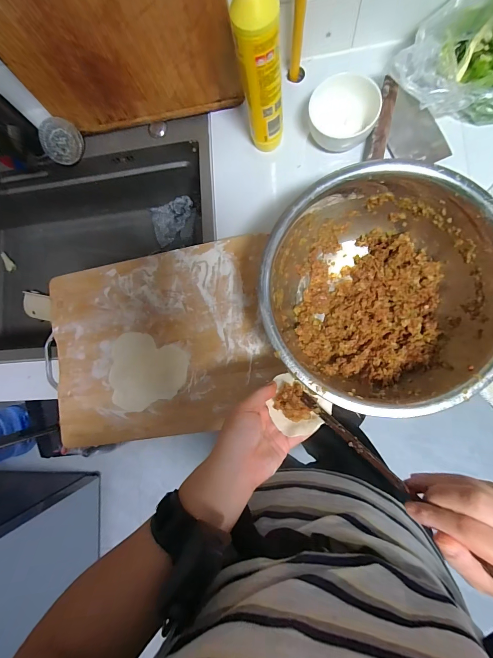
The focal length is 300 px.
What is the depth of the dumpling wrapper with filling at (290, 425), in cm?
34.5
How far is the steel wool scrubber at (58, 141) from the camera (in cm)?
52.6
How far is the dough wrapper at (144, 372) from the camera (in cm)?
47.5
